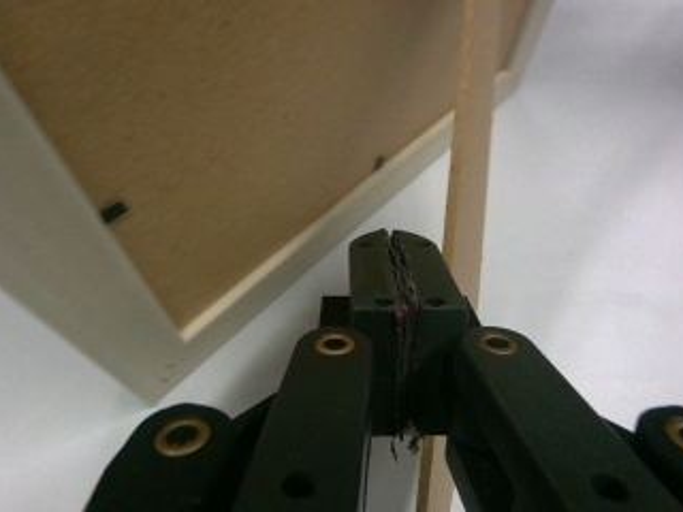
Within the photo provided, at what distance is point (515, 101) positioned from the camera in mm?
264

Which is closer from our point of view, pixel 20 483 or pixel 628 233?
pixel 20 483

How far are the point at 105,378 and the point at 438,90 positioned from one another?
0.18 meters

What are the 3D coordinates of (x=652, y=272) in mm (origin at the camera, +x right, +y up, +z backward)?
(136, -7, -200)

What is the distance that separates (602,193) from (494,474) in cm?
20.1

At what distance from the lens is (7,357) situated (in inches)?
6.99

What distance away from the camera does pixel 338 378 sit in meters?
0.07

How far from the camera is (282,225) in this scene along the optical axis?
0.17 metres

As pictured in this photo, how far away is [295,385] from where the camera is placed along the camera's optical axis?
0.07 meters

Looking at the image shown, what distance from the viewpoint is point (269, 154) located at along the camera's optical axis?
0.471 feet

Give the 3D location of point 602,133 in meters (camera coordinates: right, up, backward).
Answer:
(0.142, 0.067, -0.249)

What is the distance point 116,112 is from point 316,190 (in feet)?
0.29

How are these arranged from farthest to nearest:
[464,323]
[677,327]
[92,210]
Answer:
[677,327] > [92,210] > [464,323]

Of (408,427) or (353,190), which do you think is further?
(353,190)

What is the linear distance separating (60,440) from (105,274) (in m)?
0.08

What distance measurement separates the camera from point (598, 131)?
25.0 centimetres

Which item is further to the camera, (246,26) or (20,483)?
(20,483)

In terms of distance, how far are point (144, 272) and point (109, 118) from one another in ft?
0.16

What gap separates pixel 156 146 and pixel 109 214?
0.02 metres

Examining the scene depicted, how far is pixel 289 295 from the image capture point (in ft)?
0.64

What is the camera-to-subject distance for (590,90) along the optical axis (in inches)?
10.59

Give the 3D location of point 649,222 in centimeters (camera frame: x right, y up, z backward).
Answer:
(14.5, 1.6, -21.5)

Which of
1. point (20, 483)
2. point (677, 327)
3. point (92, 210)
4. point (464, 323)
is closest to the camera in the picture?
point (464, 323)
